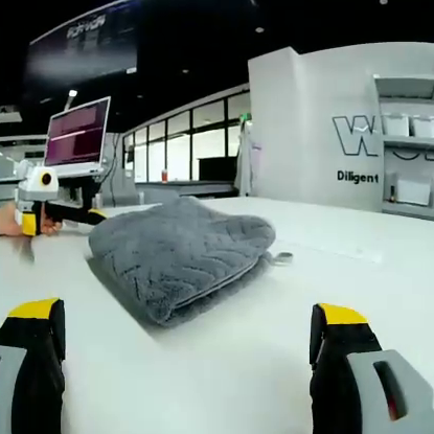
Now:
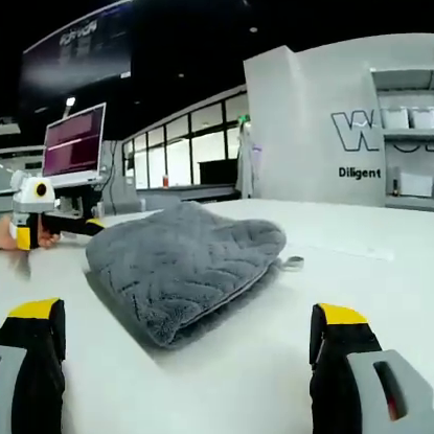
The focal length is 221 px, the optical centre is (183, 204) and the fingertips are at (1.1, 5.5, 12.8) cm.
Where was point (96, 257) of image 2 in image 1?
[99, 244]
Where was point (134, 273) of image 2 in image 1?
[136, 258]
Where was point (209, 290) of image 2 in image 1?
[203, 274]
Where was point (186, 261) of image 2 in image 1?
[183, 250]
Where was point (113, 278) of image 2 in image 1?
[116, 263]
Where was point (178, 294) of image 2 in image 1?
[175, 276]
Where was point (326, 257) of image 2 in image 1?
[316, 256]
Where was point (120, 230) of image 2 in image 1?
[122, 220]
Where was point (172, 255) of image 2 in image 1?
[170, 244]
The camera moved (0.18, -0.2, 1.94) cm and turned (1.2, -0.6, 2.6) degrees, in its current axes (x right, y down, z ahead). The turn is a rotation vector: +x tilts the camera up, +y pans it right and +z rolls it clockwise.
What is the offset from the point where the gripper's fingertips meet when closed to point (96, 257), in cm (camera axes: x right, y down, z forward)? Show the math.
In image 1: (99, 244)
Lens distortion: small
Corrected for the turn = (99, 244) rotated by (-1.2, 0.6, -2.6) degrees = (103, 252)
Parallax in x = 103 - 96 = 7 px, too small to triangulate
Depth ≈ 22.4 cm
Right of the camera ≈ -9.6 cm
Down from the camera ≈ 5.9 cm
From the fingertips = (right, down, depth) - fingertips = (-9.6, 5.9, 22.4) - (1.1, 5.5, 12.8) = (-10.7, 0.4, 9.6) cm
Between the fingers? no
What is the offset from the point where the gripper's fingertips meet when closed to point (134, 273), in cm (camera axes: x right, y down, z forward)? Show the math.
In image 1: (136, 258)
Lens distortion: small
Corrected for the turn = (136, 258) rotated by (-1.2, 0.6, -2.6) degrees = (141, 265)
Parallax in y = 265 - 273 = -8 px, too small to triangulate
Depth ≈ 17.0 cm
Right of the camera ≈ -4.0 cm
Down from the camera ≈ 5.6 cm
From the fingertips = (right, down, depth) - fingertips = (-4.0, 5.6, 17.0) - (1.1, 5.5, 12.8) = (-5.1, 0.1, 4.2) cm
Between the fingers? no
